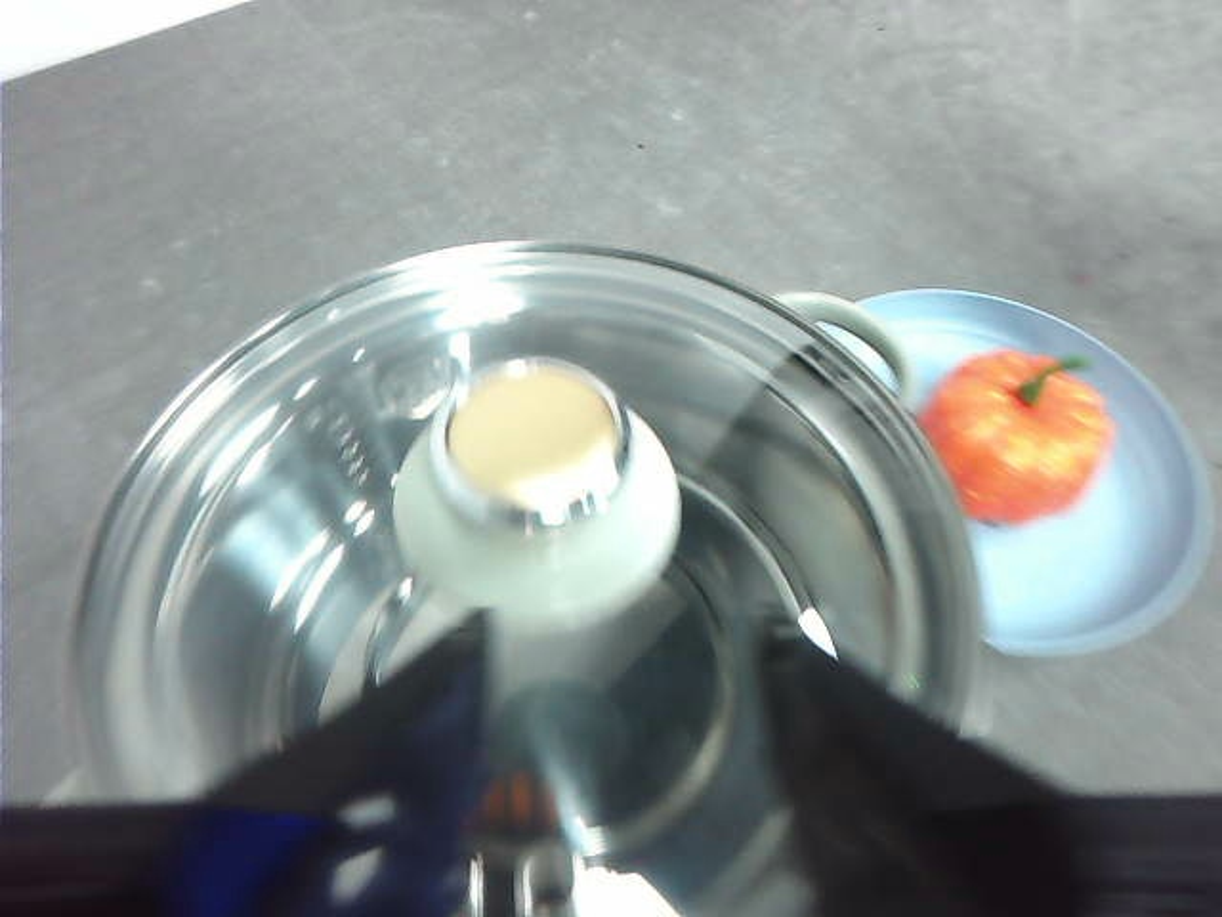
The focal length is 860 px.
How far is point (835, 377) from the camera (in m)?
0.285
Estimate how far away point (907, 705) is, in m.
0.098
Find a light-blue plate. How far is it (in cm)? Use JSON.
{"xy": [1079, 581], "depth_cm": 40.3}
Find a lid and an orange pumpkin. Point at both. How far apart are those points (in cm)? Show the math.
Lid: at (256, 587), depth ≈ 27.5 cm
Orange pumpkin: at (1020, 430), depth ≈ 38.0 cm
Gap in the image plane ≈ 29.3 cm
Depth gap = 38.0 − 27.5 = 10.5 cm
Total distance = √(gap in the image plane² + depth gap²) = √(29.3² + 10.5²) = 31.1 cm
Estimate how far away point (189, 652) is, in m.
0.246
